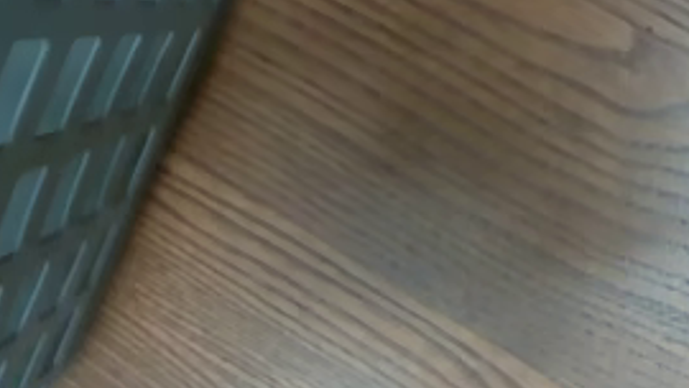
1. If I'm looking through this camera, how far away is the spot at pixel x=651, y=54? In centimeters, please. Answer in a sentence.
In camera coordinates, the spot at pixel x=651, y=54 has a depth of 27.3 cm.
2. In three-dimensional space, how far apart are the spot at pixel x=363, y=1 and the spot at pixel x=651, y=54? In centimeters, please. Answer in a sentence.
The distance of the spot at pixel x=363, y=1 from the spot at pixel x=651, y=54 is about 10.2 cm.
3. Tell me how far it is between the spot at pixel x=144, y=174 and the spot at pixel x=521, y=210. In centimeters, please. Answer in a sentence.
The spot at pixel x=144, y=174 and the spot at pixel x=521, y=210 are 13.5 cm apart.
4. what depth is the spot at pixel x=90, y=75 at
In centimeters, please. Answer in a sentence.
The picture puts the spot at pixel x=90, y=75 at a depth of 21.5 cm.
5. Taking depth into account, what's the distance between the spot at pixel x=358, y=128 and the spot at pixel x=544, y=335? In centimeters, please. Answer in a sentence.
Taking depth into account, the spot at pixel x=358, y=128 and the spot at pixel x=544, y=335 are 10.2 cm apart.
